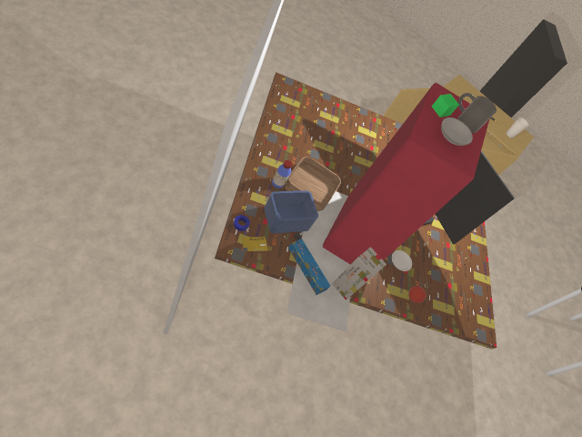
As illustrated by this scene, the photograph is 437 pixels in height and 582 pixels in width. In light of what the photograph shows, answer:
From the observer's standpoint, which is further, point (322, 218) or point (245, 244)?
point (322, 218)

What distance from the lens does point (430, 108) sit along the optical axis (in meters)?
1.234

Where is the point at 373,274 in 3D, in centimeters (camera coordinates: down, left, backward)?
(17.2, -25.3, -136.4)

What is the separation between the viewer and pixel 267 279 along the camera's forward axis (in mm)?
2467

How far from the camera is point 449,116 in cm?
124.4

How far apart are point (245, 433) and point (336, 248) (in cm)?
104.5

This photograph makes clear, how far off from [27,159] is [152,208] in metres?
0.695

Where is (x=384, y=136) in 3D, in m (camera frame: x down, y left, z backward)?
(-0.380, -0.430, -2.048)

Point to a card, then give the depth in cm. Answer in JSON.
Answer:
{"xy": [255, 244], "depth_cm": 152.1}

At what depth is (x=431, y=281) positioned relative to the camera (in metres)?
1.689

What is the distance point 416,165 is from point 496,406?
1.981 metres

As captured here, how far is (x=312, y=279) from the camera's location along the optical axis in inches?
58.50

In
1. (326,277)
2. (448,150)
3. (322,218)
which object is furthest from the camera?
(322,218)

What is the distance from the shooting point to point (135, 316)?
213.1cm

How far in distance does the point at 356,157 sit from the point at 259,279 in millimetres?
923

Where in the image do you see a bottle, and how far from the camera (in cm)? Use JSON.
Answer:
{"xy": [282, 174], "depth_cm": 161.6}

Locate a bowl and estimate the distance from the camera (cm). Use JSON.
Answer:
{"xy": [456, 131], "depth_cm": 120.8}

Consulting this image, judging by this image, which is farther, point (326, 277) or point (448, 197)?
point (326, 277)

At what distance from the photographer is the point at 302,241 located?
1.543 metres

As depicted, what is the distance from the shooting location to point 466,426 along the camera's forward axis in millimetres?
2395

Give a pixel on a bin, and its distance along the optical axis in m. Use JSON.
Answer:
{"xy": [290, 209], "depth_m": 1.644}
